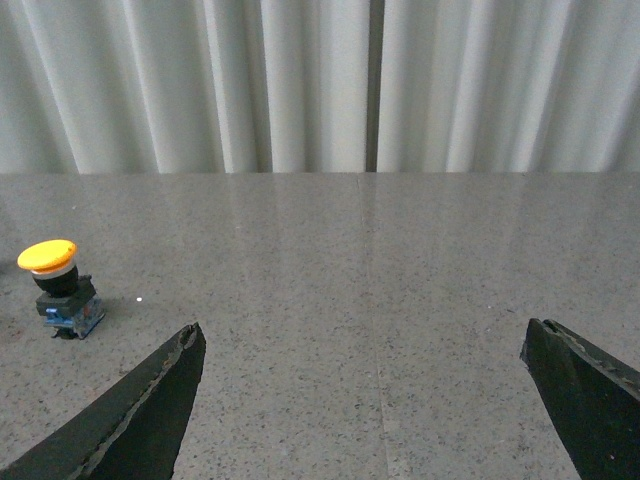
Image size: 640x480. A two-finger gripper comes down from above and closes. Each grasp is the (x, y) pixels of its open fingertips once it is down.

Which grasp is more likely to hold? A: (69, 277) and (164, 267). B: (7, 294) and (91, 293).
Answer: B

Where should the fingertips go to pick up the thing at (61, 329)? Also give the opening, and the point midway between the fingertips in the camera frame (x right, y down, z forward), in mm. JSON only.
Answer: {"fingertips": [[15, 297], [100, 269]], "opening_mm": 61, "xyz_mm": [-209, 31, 317]}

